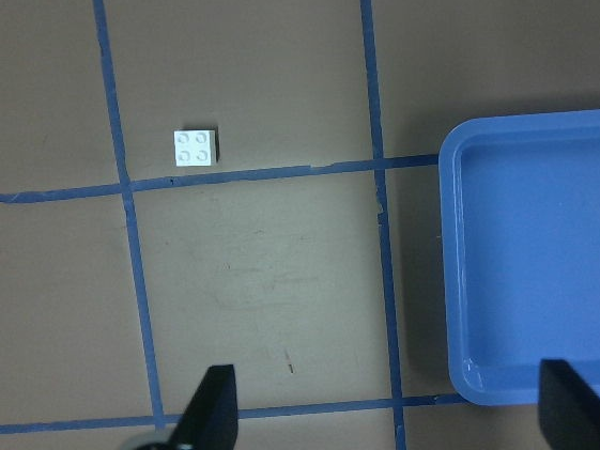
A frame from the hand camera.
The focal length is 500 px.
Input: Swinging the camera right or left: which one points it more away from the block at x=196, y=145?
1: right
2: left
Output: 1
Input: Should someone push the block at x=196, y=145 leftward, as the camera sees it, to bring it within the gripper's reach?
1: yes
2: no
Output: 2
